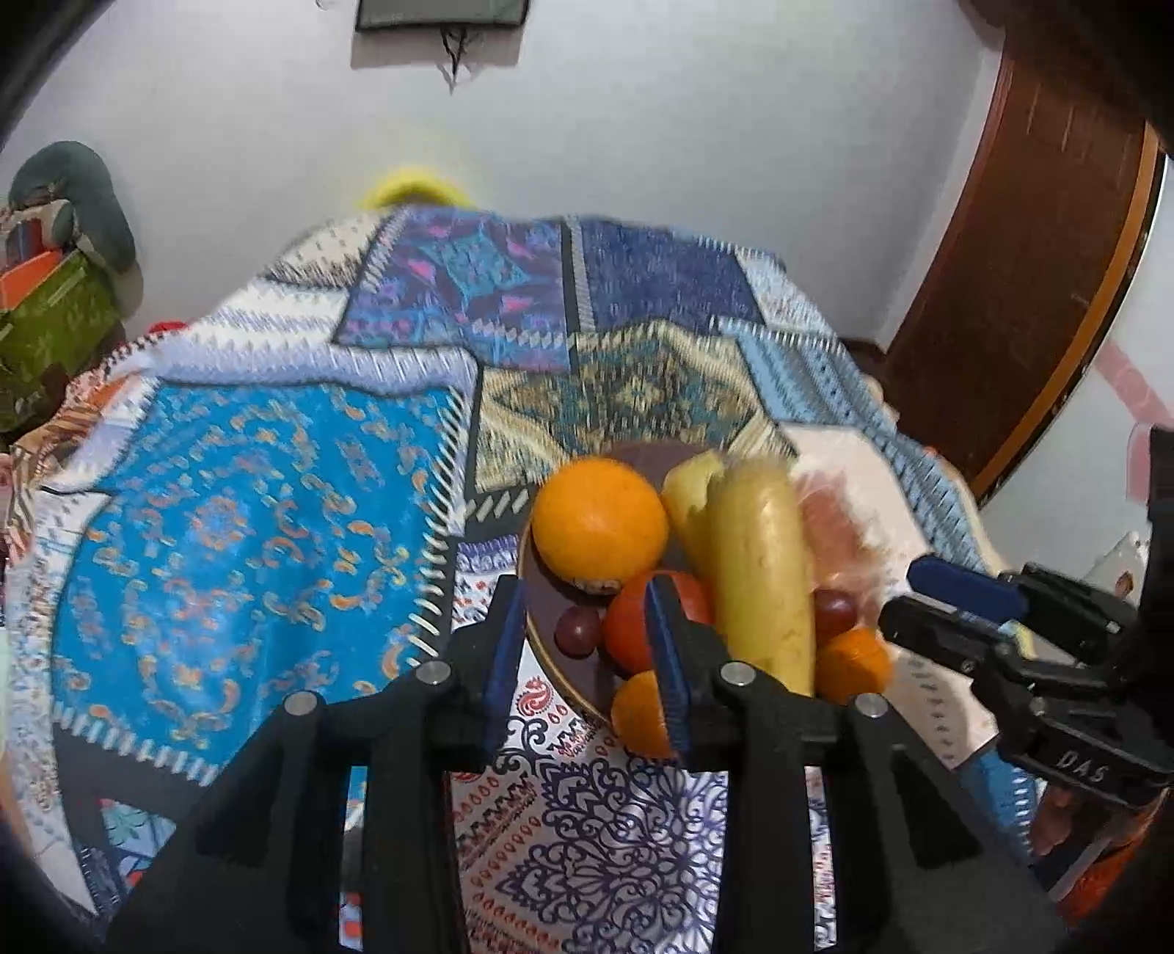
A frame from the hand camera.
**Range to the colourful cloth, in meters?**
0.178

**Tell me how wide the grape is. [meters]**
0.019

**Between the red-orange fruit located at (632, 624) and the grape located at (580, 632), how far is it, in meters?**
0.024

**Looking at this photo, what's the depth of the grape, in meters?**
0.176

